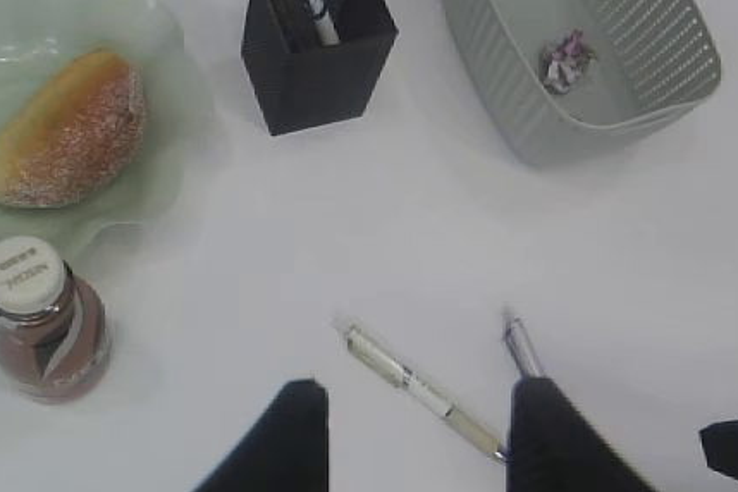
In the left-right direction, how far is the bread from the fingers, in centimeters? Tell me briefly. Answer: Around 19.8 centimeters to the left.
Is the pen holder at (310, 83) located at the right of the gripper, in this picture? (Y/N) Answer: N
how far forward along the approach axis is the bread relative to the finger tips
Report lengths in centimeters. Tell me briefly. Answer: Approx. 38.1 centimeters.
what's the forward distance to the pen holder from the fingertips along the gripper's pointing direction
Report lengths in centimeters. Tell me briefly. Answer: Around 43.6 centimeters forward.
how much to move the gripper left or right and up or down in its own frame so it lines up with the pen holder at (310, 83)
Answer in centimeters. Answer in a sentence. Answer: It's 6.7 centimeters to the left and 4.1 centimeters down in the gripper's frame.
